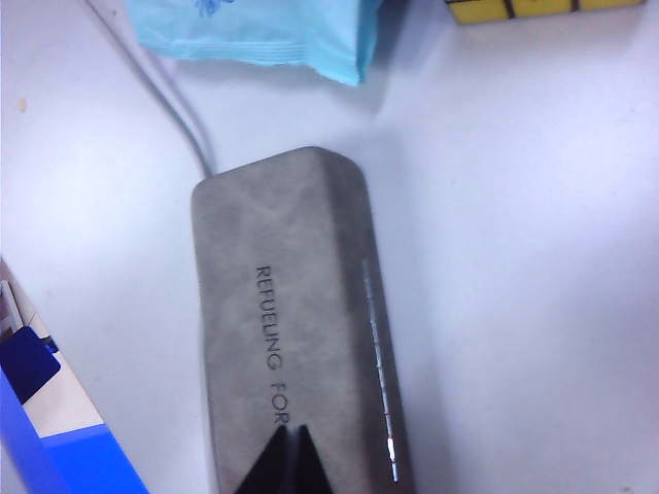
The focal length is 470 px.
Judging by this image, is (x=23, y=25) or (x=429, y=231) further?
(x=23, y=25)

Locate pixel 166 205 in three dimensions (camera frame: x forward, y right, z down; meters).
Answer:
(0.235, -0.085, -0.020)

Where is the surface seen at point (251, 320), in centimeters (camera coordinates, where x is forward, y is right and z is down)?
(16.8, -3.0, 2.7)

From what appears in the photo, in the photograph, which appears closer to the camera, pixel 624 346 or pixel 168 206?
pixel 624 346

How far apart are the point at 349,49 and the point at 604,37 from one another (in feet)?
0.26

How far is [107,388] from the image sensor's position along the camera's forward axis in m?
0.26

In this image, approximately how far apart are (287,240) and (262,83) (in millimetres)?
84

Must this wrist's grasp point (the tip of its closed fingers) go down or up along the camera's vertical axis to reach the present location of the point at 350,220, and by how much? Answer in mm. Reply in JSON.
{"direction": "up", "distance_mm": 46}

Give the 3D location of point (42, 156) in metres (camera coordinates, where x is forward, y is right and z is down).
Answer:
(0.287, -0.178, -0.054)

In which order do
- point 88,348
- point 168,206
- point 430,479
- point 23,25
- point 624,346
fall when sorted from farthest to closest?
point 23,25
point 88,348
point 168,206
point 430,479
point 624,346

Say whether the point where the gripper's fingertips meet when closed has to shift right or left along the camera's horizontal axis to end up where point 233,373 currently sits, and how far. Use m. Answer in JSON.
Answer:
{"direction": "left", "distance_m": 0.029}

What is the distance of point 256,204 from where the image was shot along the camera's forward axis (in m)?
0.17

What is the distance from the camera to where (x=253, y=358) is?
0.550ft

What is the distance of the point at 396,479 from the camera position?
16.0 cm

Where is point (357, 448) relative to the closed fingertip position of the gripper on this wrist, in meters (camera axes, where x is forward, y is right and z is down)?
(0.053, 0.016, 0.027)

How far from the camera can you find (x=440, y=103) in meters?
0.17

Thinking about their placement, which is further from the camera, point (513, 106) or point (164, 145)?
point (164, 145)

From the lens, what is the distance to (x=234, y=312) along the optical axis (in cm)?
17.2

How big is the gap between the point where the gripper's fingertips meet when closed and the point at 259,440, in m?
0.08

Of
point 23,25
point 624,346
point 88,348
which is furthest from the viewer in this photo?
point 23,25

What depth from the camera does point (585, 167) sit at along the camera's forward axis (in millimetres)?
147

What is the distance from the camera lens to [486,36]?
0.530 feet

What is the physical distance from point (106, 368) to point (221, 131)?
0.14m

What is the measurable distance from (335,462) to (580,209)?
0.368ft

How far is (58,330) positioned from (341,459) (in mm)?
208

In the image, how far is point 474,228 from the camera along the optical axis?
0.535 ft

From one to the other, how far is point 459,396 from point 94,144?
23.1 cm
